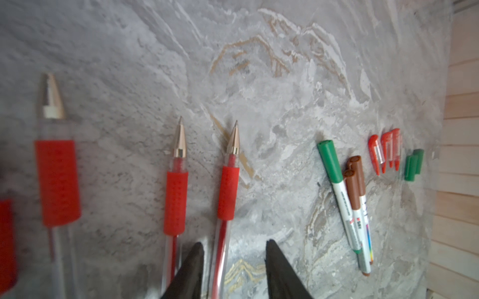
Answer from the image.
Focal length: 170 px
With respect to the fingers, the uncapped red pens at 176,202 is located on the left.
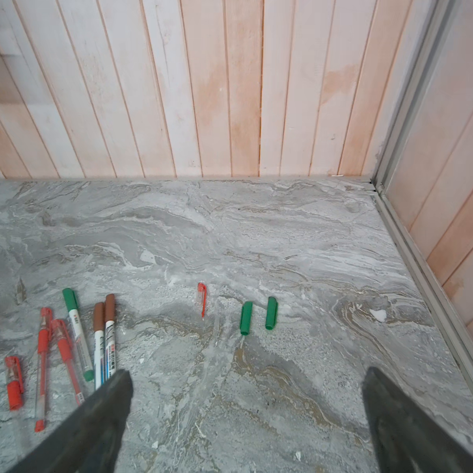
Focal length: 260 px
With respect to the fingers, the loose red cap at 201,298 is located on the left.
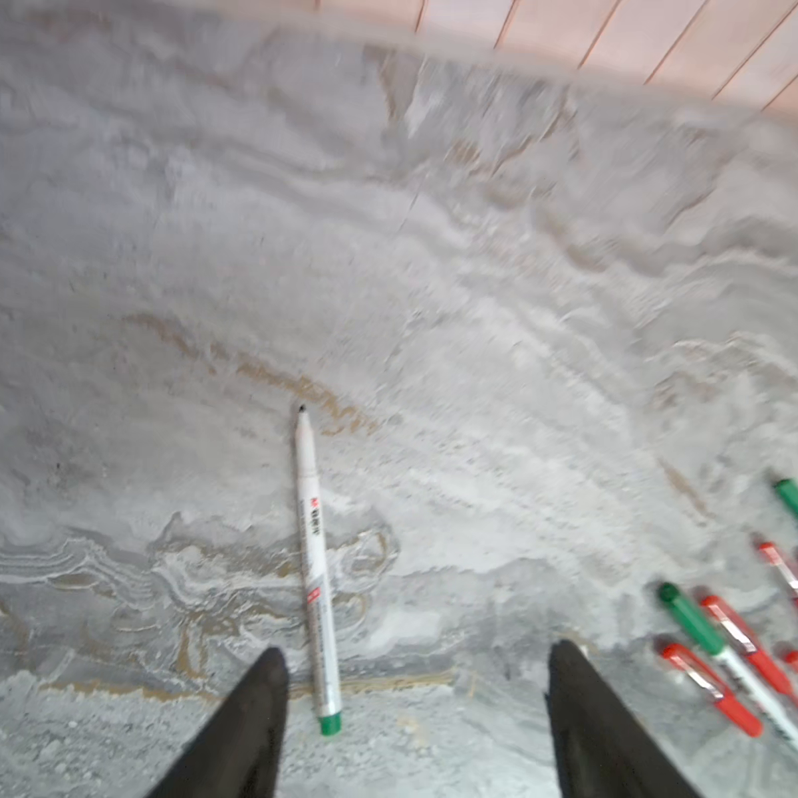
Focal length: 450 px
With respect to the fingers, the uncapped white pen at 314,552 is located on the left.
